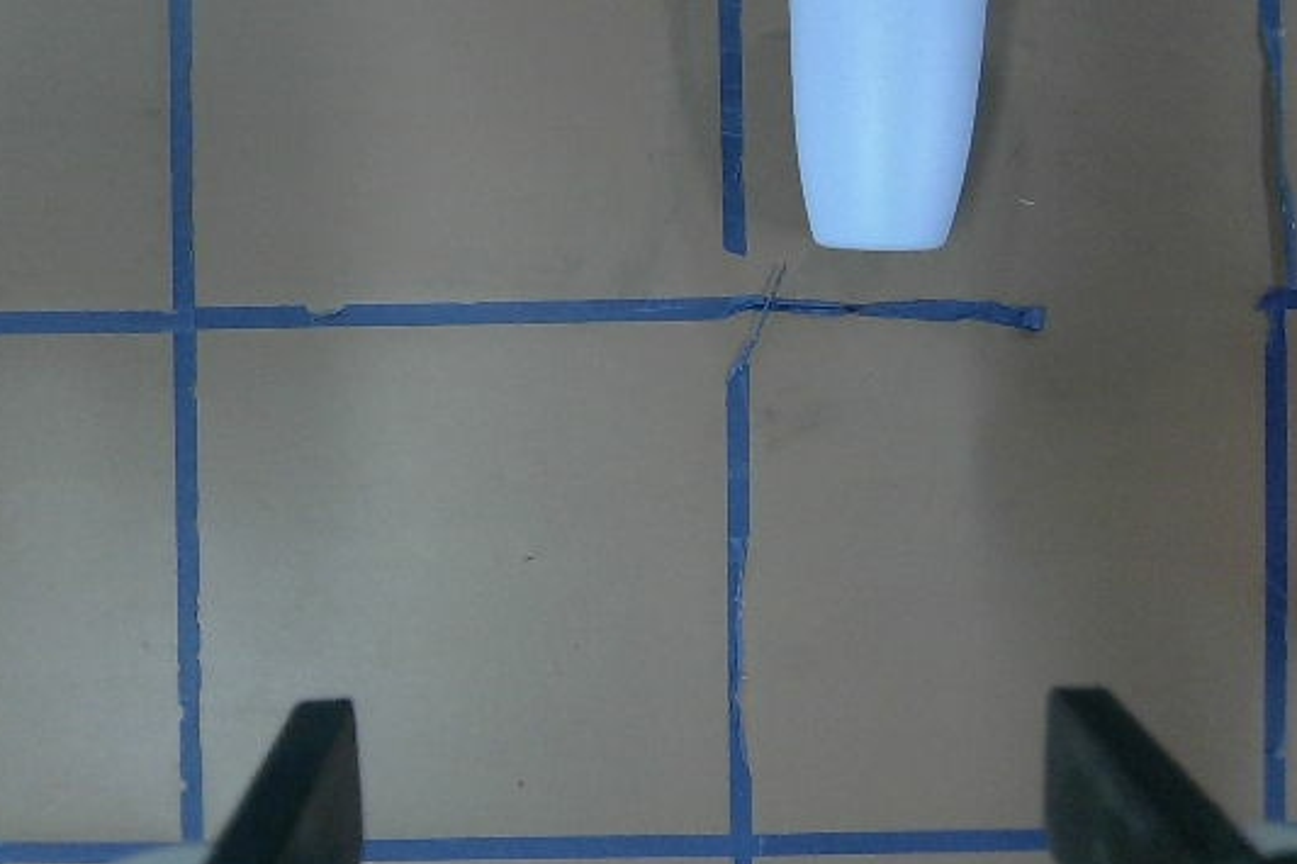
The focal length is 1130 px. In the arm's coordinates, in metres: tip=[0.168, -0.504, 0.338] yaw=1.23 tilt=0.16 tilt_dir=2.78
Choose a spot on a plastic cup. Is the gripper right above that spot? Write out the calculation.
Plastic cup: at (884, 40)
Spot straight below the gripper: (644, 485)
Gap right in the picture ~ 0.093 m
Gap up in the picture ~ 0.175 m
Picture right, in the arm's axes = (cos(yaw), sin(yaw)) = (cos(1.23), sin(1.23)) = (0.334, 0.942)
Picture up, in the arm's axes = (-sin(yaw), cos(yaw)) = (-0.942, 0.334)
Move = gap right * picture right + gap up * picture up = 0.093 * (0.334, 0.942) + 0.175 * (-0.942, 0.334) = (-0.134, 0.146) m
Target = tip + move = (0.168, -0.504) + (-0.134, 0.146) = (0.034, -0.358) m
Length of the move = sqrt((-0.134)**2 + 0.146**2) = 0.198 m
Lined up (within 0.02 m)? 0.198 >= 0.02, so no
